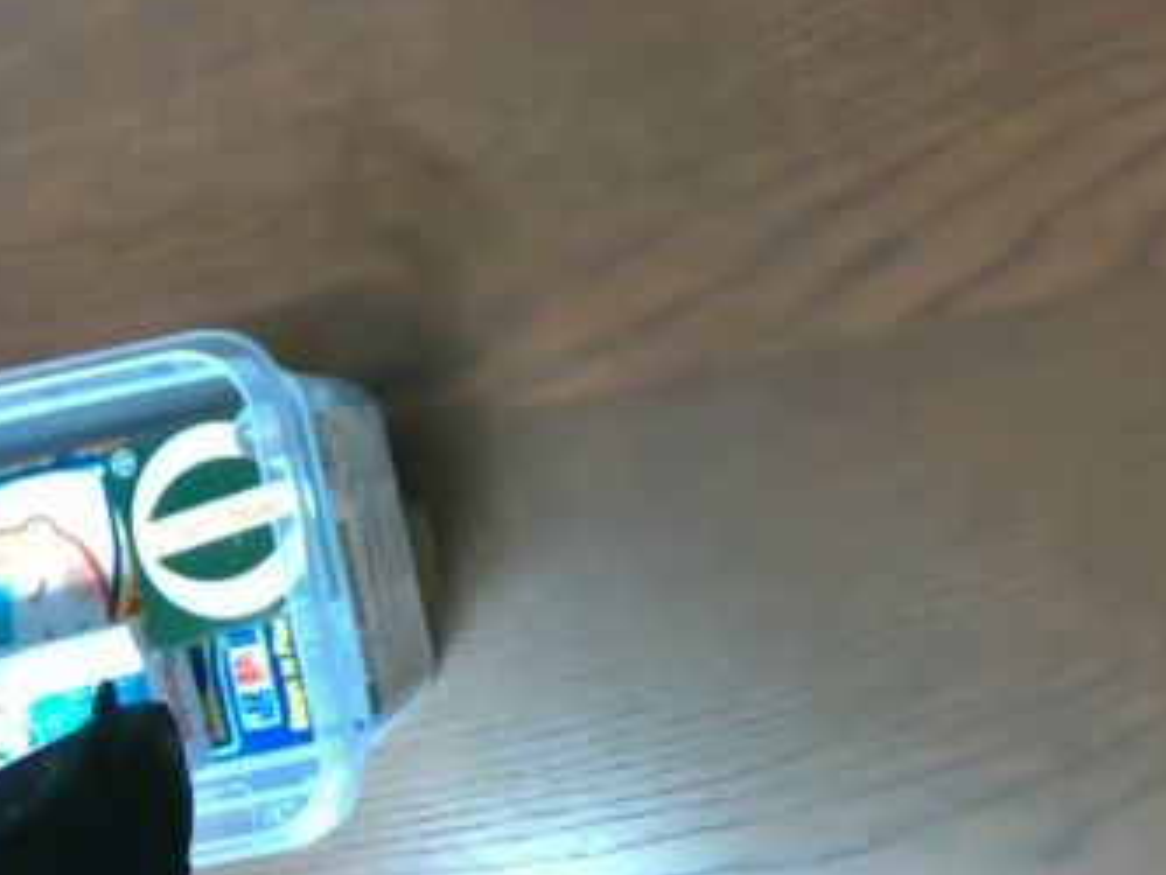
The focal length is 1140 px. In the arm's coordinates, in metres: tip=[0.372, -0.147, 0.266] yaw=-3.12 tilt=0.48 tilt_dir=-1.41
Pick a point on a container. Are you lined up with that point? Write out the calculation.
Container: at (260, 813)
Going straight down, the gripper lands at: (809, 532)
Error right in the image ≈ -0.156 m
Error up in the image ≈ -0.078 m
Image right, in the arm's axes = (cos(yaw), sin(yaw)) = (cos(-3.12), sin(-3.12)) = (-1.000, -0.022)
Image up, in the arm's axes = (-sin(yaw), cos(yaw)) = (0.022, -1.000)
Move = error right × image right + error up × image up = -0.156 × (-1.000, -0.022) + (-0.078) × (0.022, -1.000) = (0.154, 0.081) m
New position = tip + move = (0.372, -0.147) + (0.154, 0.081) = (0.526, -0.066) m
Length of the move = √(0.154² + 0.081²) = 0.174 m
Lined up (within 0.02 m)? 0.174 ≥ 0.02, so no
